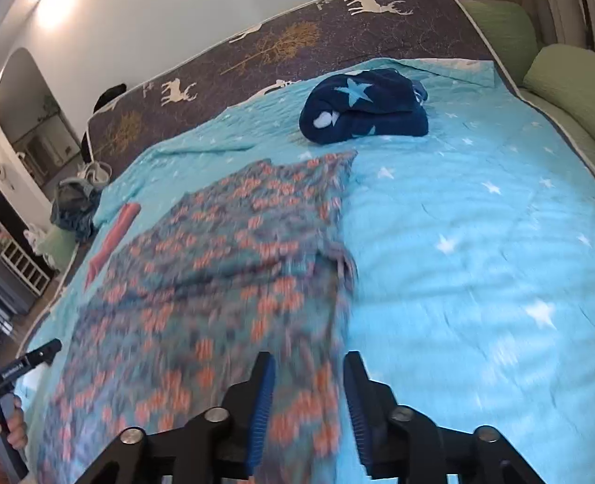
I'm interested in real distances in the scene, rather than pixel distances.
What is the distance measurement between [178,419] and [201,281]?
0.464ft

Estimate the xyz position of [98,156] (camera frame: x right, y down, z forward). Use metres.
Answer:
(-1.138, -0.535, 1.328)

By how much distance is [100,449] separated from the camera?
170 mm

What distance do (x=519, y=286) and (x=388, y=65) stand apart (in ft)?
2.787

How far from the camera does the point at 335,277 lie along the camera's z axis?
0.214 m

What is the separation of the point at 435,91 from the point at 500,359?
0.790 m

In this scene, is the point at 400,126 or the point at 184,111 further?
the point at 184,111

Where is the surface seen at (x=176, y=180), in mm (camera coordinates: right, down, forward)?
(-415, -223, 924)

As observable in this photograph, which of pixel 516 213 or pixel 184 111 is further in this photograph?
pixel 184 111

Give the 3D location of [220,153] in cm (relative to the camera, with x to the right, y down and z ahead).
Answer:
(-24.6, -29.1, 88.4)

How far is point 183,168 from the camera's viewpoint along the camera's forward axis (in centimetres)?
94.2

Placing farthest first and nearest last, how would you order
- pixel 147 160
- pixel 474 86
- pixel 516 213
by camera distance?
1. pixel 147 160
2. pixel 474 86
3. pixel 516 213

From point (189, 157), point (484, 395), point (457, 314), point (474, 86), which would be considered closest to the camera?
point (484, 395)

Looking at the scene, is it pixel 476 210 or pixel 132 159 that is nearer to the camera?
pixel 476 210

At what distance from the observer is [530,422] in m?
0.102

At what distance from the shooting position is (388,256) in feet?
0.753

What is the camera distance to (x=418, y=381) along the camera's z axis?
5.76 inches

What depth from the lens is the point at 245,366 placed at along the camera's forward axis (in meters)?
0.186

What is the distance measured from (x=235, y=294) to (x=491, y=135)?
504 millimetres

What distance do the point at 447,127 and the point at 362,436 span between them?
0.528 meters

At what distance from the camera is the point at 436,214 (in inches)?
10.28

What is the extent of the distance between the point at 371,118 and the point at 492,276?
1.025 ft

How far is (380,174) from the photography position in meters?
0.337
